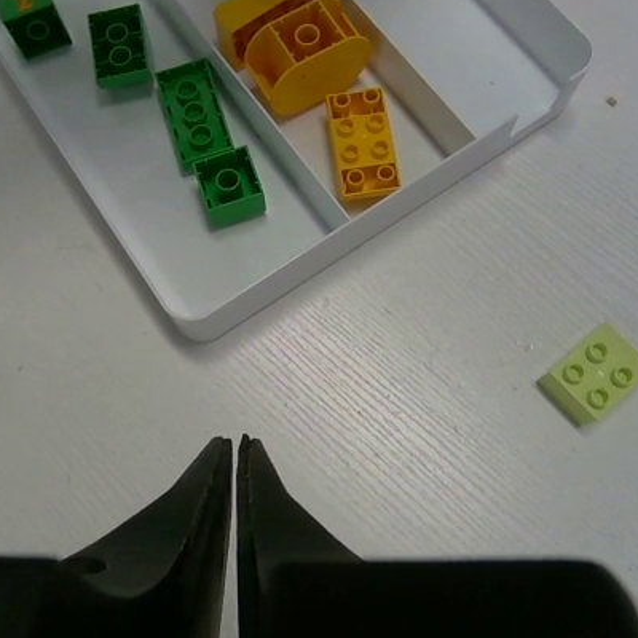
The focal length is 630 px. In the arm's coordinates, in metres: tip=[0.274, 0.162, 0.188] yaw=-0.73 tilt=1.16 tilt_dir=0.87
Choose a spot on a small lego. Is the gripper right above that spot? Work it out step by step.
Small lego: pixel (118, 32)
Going straight down, the gripper lands at: (273, 509)
Gap right in the picture ≈ -0.090 m
Gap up in the picture ≈ 0.275 m
Picture right, in the arm's axes = (cos(yaw), sin(yaw)) = (cos(-0.73), sin(-0.73)) = (0.745, -0.667)
Picture up, in the arm's axes = (-sin(yaw), cos(yaw)) = (0.667, 0.745)
Move = gap right * picture right + gap up * picture up = -0.090 * (0.745, -0.667) + 0.275 * (0.667, 0.745) = (0.116, 0.265) m
Goal = tip + move = (0.274, 0.162) + (0.116, 0.265) = (0.390, 0.427) m
Distance to move = sqrt(0.116^2 + 0.265^2) = 0.289 m
Lined up (within 0.02 m)? 0.289 >= 0.02, so no
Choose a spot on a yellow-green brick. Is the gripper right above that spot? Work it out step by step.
Yellow-green brick: pixel (603, 367)
Going straight down, the gripper lands at: (273, 509)
Gap right in the picture ≈ 0.162 m
Gap up in the picture ≈ 0.066 m
Picture right, in the arm's axes = (cos(yaw), sin(yaw)) = (cos(-0.73), sin(-0.73)) = (0.745, -0.667)
Picture up, in the arm's axes = (-sin(yaw), cos(yaw)) = (0.667, 0.745)
Move = gap right * picture right + gap up * picture up = 0.162 * (0.745, -0.667) + 0.066 * (0.667, 0.745) = (0.165, -0.059) m
Goal = tip + move = (0.274, 0.162) + (0.165, -0.059) = (0.439, 0.103) m
Distance to move = sqrt(0.165^2 + (-0.059)^2) = 0.175 m
Lined up (within 0.02 m)? 0.175 >= 0.02, so no
